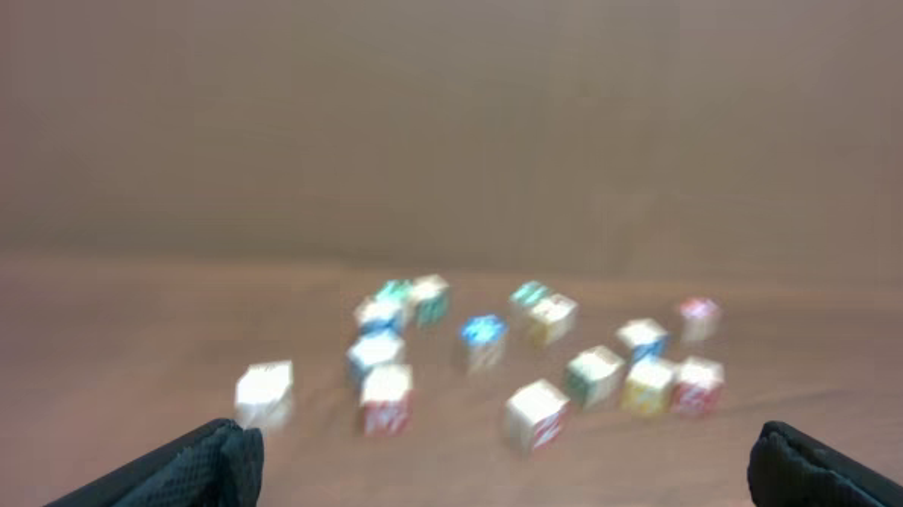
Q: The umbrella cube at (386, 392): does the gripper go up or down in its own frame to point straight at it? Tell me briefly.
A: Move down.
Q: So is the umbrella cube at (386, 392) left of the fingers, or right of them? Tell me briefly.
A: Left, that's it.
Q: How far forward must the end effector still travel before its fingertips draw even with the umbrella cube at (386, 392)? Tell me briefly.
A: 21.4 cm in the pointing direction.
